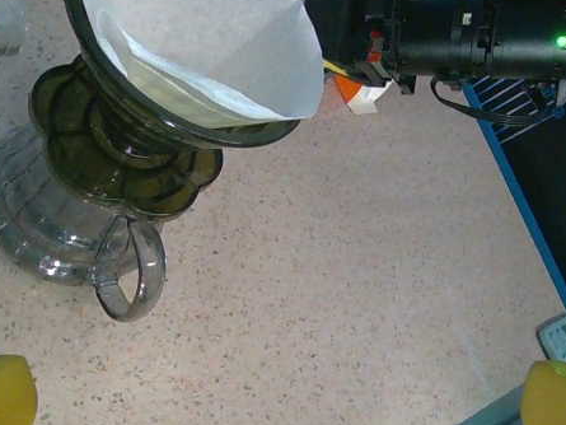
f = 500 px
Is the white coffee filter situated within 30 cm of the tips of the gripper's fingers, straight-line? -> yes
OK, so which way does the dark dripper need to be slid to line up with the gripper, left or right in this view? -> right
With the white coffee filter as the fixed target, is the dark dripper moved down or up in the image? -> up
